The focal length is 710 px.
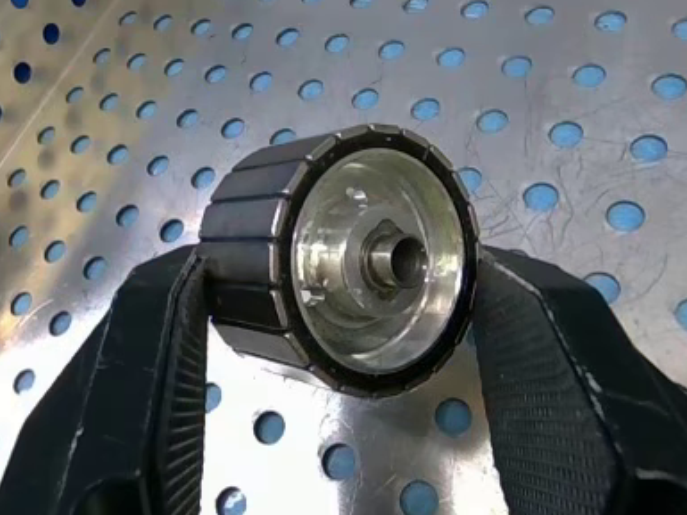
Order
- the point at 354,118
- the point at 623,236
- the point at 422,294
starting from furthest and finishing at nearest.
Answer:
the point at 354,118 → the point at 623,236 → the point at 422,294

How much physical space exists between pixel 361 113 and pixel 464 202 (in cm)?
6.3

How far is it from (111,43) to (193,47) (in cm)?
3.0

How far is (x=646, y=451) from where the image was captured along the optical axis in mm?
65

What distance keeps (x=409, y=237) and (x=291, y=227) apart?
0.73 inches

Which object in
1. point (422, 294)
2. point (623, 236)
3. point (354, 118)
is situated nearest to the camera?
point (422, 294)

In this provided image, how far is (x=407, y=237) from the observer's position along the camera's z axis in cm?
10.1

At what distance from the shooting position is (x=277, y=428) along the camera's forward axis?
13.2cm

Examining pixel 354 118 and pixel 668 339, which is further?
pixel 354 118

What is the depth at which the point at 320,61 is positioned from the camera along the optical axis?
0.175m

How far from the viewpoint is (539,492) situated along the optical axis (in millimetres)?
81

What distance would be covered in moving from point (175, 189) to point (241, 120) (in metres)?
0.024

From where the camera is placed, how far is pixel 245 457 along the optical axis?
0.132m

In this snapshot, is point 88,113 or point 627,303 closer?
point 627,303

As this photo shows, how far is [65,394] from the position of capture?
0.067 meters

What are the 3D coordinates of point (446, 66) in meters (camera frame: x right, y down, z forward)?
(0.024, -0.044, 0.163)

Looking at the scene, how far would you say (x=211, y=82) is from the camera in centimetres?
18.3

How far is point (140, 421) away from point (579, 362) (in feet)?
0.139

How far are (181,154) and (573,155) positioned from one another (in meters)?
0.092

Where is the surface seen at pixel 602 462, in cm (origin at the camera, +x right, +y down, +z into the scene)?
(2.3, 1.8, 6.6)

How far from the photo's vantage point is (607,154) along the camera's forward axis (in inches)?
5.52

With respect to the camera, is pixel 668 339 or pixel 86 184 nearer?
pixel 668 339

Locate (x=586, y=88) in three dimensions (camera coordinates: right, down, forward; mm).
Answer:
(50, -35, 149)
